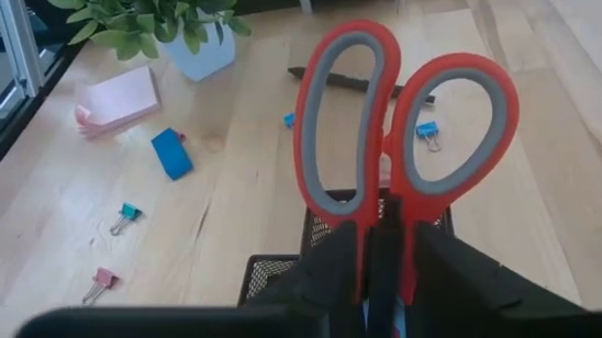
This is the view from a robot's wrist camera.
How far ahead of the fingertips is the blue eraser at (177, 164), measured along the gripper's pointing direction? Tell me briefly.
Answer: 18.7 centimetres from the fingertips.
Given the gripper's current pointing direction, how far ahead of the fingertips is the potted plant? Tell me briefly.
Answer: The potted plant is 21.7 centimetres ahead.
From the wrist camera, does the scissors show up left or right of the gripper? Tell me briefly.
Answer: Right for the scissors.
Tell me how to nudge the arm so it's aiming right at the potted plant. Tell me briefly.
Answer: 18.7 centimetres left and 8.2 centimetres up should do it.
